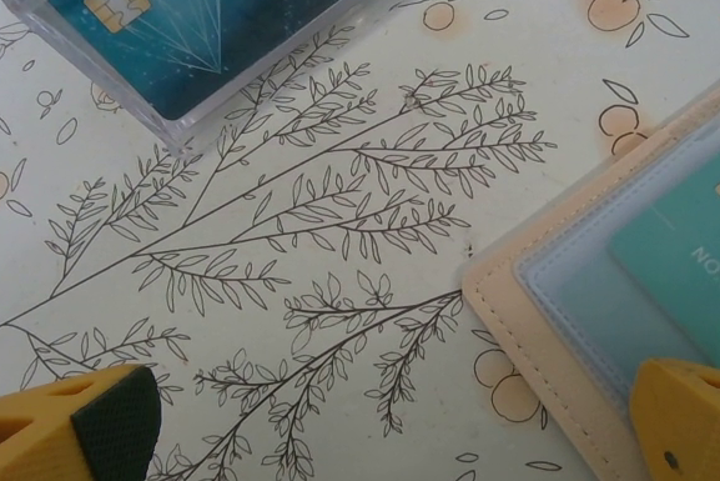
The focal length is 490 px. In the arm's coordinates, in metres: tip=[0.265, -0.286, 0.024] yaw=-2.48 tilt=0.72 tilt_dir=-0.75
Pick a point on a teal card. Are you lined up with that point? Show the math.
Teal card: at (705, 247)
Where the gripper would land, going straight down: (403, 379)
Gap right in the picture ≈ 0.064 m
Gap up in the picture ≈ 0.025 m
Picture right, in the arm's axes = (cos(yaw), sin(yaw)) = (cos(-2.48), sin(-2.48)) = (-0.789, -0.614)
Picture up, in the arm's axes = (-sin(yaw), cos(yaw)) = (0.614, -0.789)
Move = gap right * picture right + gap up * picture up = 0.064 * (-0.789, -0.614) + 0.025 * (0.614, -0.789) = (-0.035, -0.059) m
Goal = tip + move = (0.265, -0.286) + (-0.035, -0.059) = (0.230, -0.345) m
Length of the move = sqrt((-0.035)^2 + (-0.059)^2) = 0.069 m
Lined up (within 0.02 m)? 0.069 >= 0.02, so no
